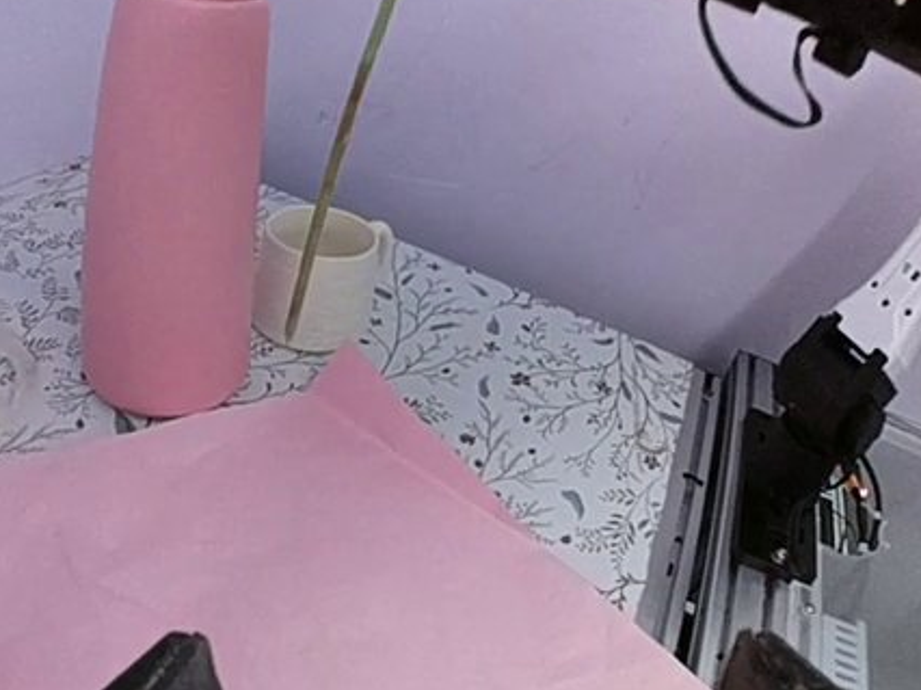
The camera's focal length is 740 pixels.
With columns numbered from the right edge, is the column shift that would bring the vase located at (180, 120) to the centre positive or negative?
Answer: negative
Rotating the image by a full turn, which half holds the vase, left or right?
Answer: left
